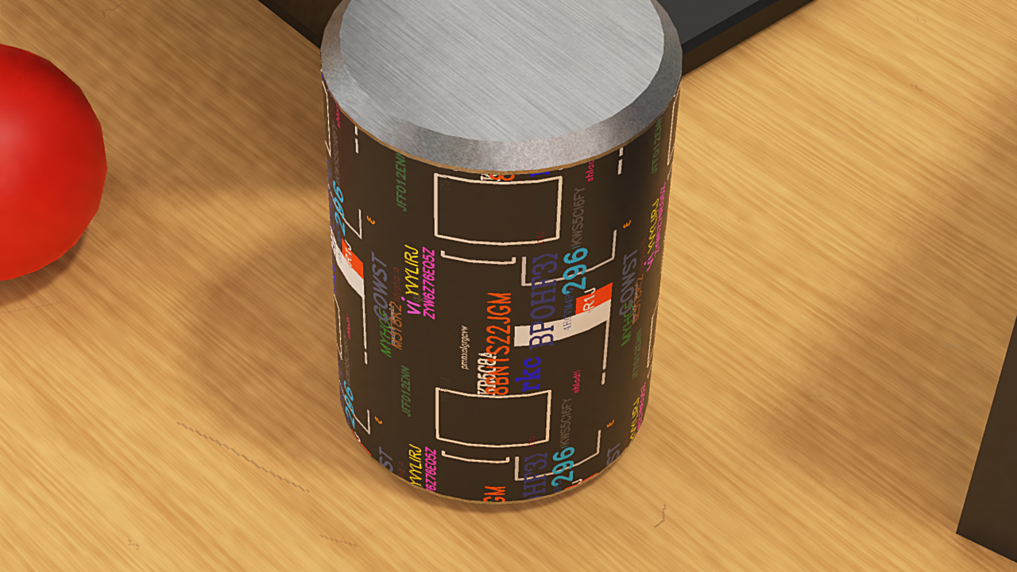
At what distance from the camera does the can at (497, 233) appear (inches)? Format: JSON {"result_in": 16.2}
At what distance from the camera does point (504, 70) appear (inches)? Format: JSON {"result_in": 16.3}
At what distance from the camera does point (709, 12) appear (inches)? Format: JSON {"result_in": 23.1}
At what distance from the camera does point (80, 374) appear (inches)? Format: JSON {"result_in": 19.8}
